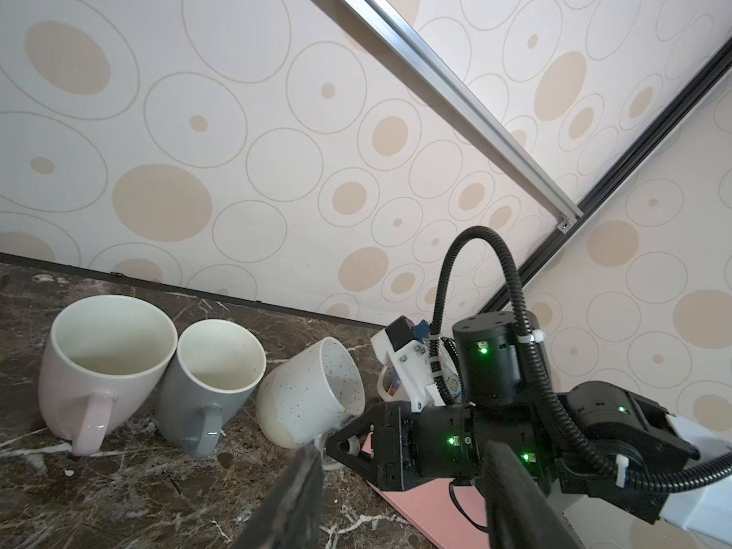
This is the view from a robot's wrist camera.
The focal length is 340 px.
Prompt: Is there more horizontal room between the mug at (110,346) and the left edge of the photo than between it and the right edge? Format: JSON
Response: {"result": "no"}

Prompt: Under the convention that brightness falls off with distance from the lens in a depth image, which object shows up more brightly, the handle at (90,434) or the white cup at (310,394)? Format: JSON
Response: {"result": "the handle"}

Prompt: Which side of the white cup, left or right in the camera view, faces away from the mug? Format: JSON
Response: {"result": "right"}

Prompt: Of the right or left border of the picture, which does the handle sit nearer to? Format: JSON
Response: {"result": "left"}

Prompt: Seen from the camera, does reaching the white cup from its left put the hand between the handle and the white cup? Format: JSON
Response: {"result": "yes"}

